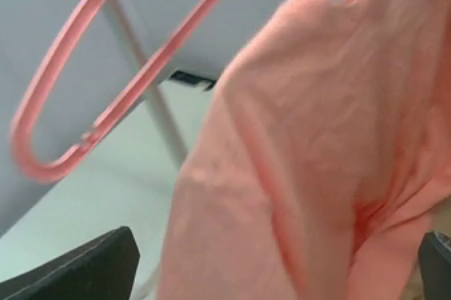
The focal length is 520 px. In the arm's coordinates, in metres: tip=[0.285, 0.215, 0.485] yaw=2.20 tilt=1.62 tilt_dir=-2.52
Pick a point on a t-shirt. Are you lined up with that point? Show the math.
T-shirt: pixel (326, 123)
Spot straight below the gripper: below the image
Error right in the image ≈ -0.005 m
Error up in the image ≈ 0.241 m
Image right, in the arm's axes = (cos(yaw), sin(yaw)) = (cos(2.20), sin(2.20)) = (-0.589, 0.808)
Image up, in the arm's axes = (-sin(yaw), cos(yaw)) = (-0.808, -0.589)
Move = error right × image right + error up × image up = -0.005 × (-0.589, 0.808) + 0.241 × (-0.808, -0.589) = (-0.192, -0.146) m
Target = tip + move = (0.285, 0.215) + (-0.192, -0.146) = (0.093, 0.069) m
Distance to move = √((-0.192)² + (-0.146)²) = 0.241 m
Lined up (within 0.02 m)? 0.241 ≥ 0.02, so no
